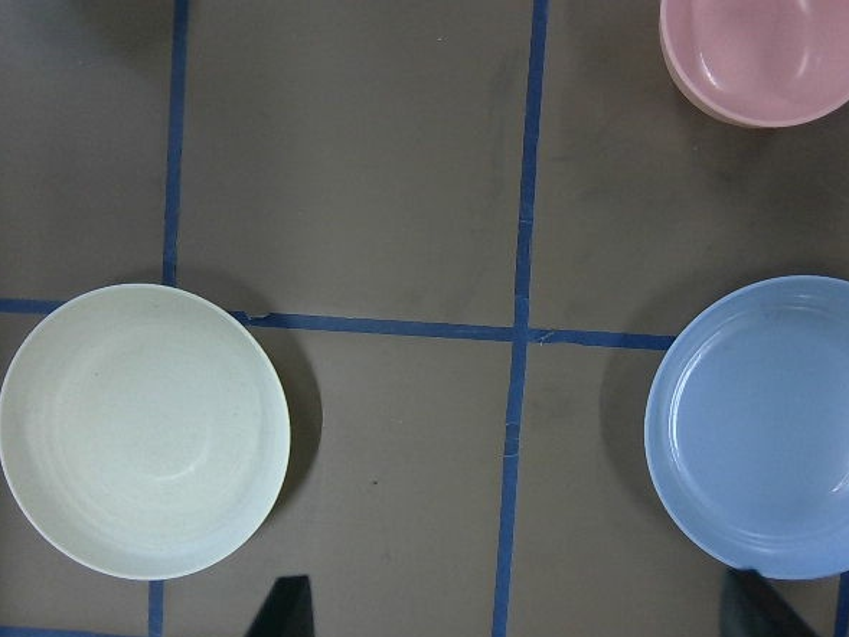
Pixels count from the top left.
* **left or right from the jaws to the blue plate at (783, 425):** Right.
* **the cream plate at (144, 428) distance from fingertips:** 38.8 centimetres.
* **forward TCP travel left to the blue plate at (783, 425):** 29.6 centimetres.
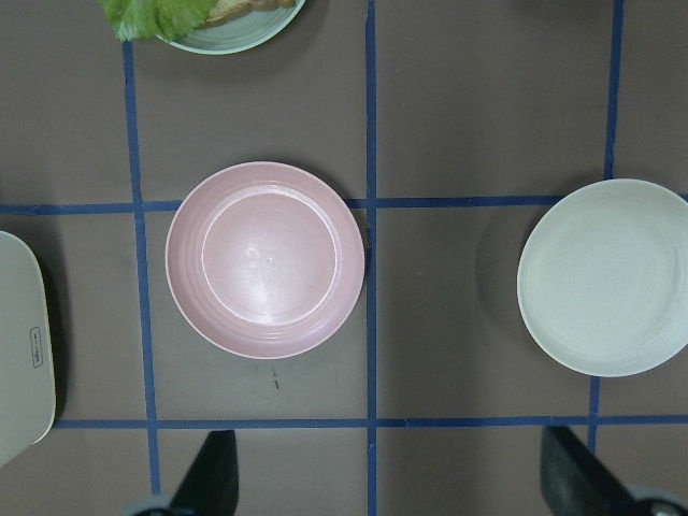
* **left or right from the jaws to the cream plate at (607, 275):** Right.
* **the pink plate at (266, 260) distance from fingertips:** 38.3 centimetres.
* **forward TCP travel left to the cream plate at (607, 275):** 36.2 centimetres.
